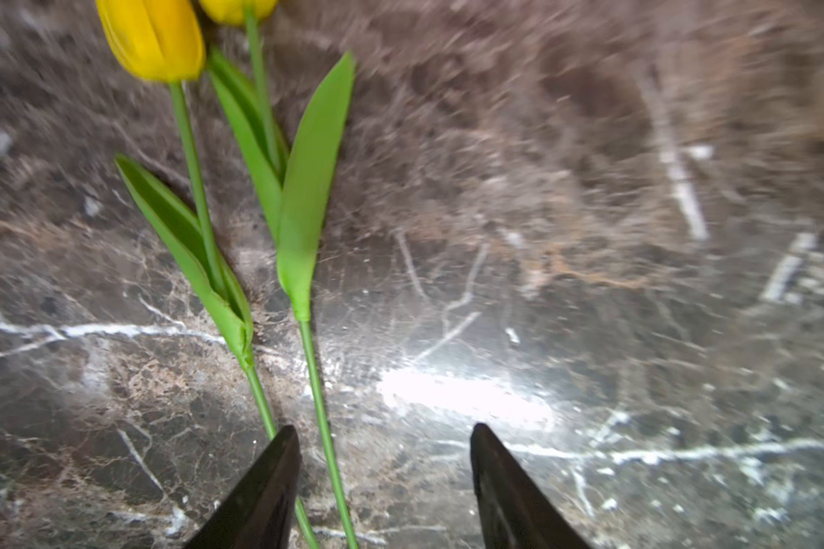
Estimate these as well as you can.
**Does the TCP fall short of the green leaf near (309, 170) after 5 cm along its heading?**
Yes.

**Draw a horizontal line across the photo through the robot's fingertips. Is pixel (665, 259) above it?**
Yes.

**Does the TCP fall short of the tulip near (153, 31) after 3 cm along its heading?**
Yes.

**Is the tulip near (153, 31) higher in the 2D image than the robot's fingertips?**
Yes.

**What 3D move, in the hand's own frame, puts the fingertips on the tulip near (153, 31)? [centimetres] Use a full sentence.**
You'd move 8.2 cm to the left, 10.9 cm up and 7.2 cm forward.

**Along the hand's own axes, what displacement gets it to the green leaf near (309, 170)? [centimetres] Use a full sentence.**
Go 3.2 cm to the left, 6.2 cm up and 7.5 cm forward.

